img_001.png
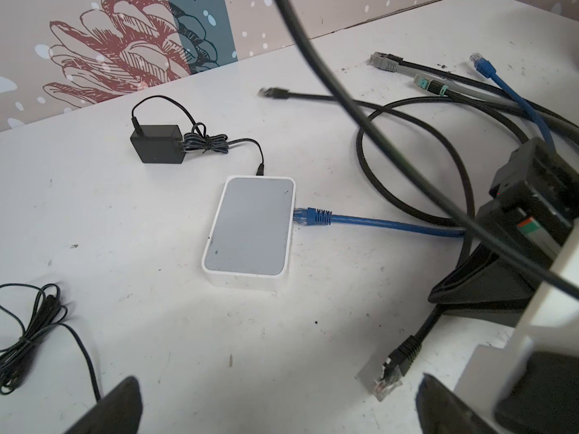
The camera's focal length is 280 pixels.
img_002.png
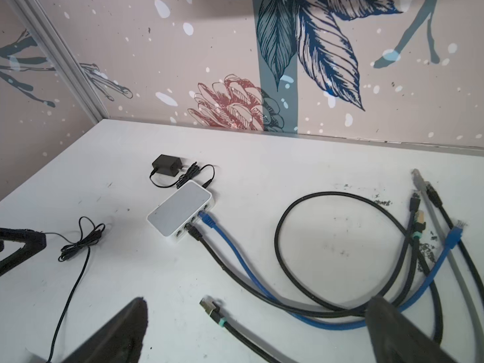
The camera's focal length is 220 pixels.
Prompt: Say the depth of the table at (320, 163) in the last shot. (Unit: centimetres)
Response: The estimated depth of the table at (320, 163) in the last shot from the camera is 44.9 centimetres.

